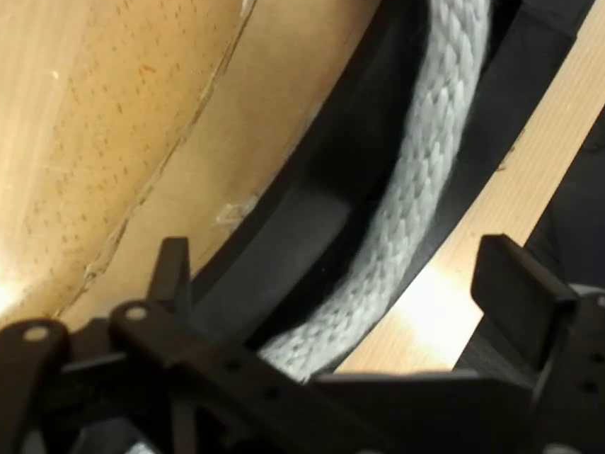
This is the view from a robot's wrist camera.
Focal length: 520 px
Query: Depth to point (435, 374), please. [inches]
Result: The camera is 3.9 in from point (435, 374).
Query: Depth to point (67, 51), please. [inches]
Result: The camera is 8.2 in from point (67, 51).
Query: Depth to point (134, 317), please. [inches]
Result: The camera is 4.3 in from point (134, 317).
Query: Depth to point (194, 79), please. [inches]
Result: The camera is 8.9 in from point (194, 79).
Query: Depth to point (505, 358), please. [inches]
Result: The camera is 56.6 in from point (505, 358).
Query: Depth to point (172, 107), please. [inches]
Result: The camera is 8.9 in from point (172, 107).
